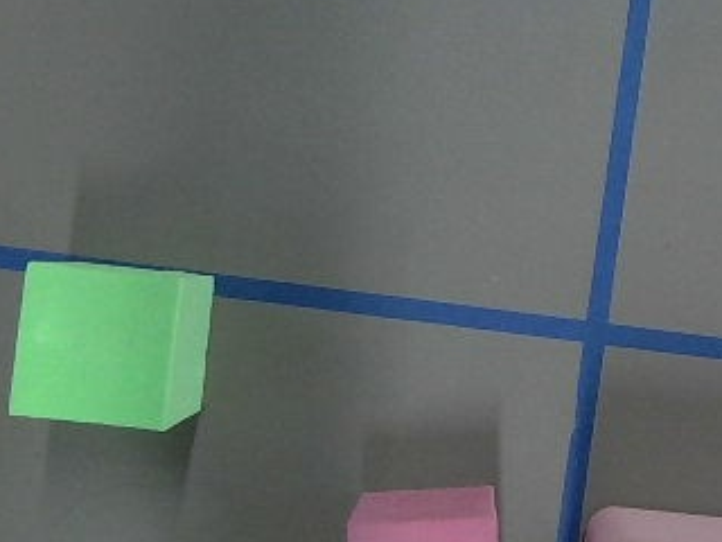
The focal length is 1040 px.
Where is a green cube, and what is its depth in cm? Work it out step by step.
Pixel: (109, 337)
Opposite edges: (18, 335), (205, 355)
Apparent span = sqrt((205 - 18)^2 + (355 - 335)^2) = 188 px
Actual span: about 7.5 cm
Distance from the camera = focal length * actual span / apparent span = 1040 * 7.5 / 188 = 41.5 cm
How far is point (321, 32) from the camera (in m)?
0.471
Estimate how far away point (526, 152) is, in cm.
47.6
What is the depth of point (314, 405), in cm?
47.0
